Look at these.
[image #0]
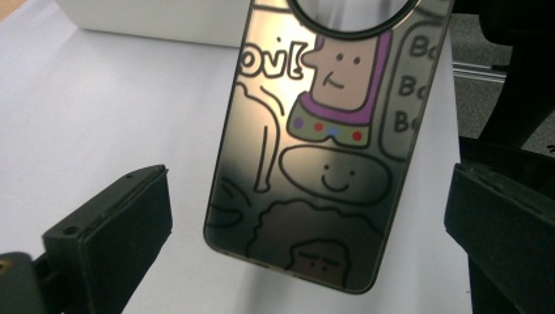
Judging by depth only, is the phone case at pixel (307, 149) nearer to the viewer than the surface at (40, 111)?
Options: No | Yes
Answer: Yes
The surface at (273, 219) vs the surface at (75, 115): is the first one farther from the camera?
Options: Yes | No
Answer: No
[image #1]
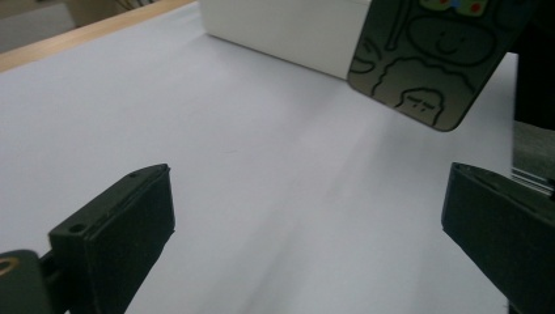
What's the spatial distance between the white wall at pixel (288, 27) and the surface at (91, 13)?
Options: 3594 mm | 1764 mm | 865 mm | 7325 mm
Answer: 1764 mm
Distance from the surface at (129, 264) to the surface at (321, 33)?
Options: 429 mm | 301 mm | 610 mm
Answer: 301 mm
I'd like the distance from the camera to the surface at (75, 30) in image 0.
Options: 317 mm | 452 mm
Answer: 317 mm
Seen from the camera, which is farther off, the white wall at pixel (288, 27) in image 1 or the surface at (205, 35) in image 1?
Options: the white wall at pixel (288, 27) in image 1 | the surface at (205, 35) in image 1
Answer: the surface at (205, 35) in image 1
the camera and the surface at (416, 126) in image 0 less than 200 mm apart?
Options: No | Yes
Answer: Yes
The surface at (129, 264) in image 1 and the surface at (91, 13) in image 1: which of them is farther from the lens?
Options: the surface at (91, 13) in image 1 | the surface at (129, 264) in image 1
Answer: the surface at (91, 13) in image 1
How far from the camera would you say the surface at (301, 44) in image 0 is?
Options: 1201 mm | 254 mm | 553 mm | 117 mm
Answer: 117 mm
